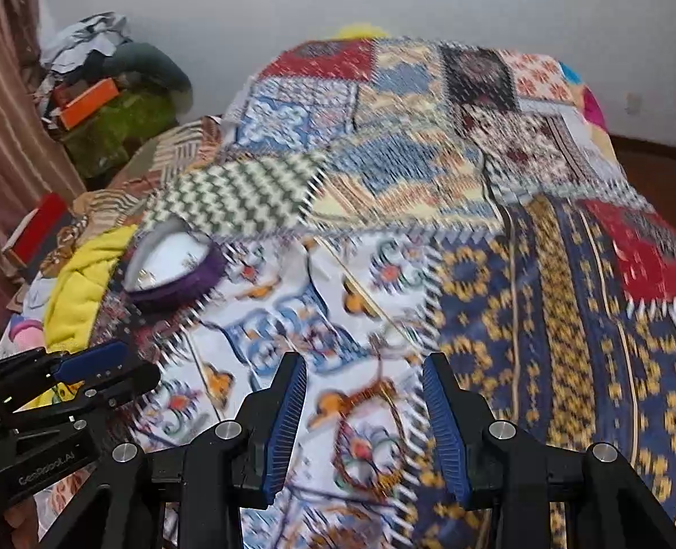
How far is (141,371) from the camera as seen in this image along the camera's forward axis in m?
0.176

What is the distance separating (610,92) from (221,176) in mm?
1654

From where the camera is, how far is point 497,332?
0.758 feet

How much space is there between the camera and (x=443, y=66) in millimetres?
599

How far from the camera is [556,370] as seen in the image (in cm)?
17.4

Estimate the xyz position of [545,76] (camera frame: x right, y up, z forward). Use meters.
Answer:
(0.423, 0.414, 0.554)

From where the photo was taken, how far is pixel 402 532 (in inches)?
6.21

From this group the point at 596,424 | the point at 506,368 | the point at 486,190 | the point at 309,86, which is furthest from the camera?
the point at 309,86

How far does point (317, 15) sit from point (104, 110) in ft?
3.192

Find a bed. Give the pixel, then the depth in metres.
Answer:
(485,270), 0.252 metres

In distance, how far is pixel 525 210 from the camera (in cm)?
29.5

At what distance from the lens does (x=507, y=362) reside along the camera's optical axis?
0.206 metres

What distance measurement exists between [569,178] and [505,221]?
268 millimetres

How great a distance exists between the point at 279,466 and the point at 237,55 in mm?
1695

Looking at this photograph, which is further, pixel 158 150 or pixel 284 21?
pixel 284 21

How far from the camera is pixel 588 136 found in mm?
496

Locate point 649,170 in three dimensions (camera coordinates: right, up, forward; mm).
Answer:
(1459, 502, 1125)

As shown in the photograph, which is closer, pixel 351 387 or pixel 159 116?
pixel 351 387
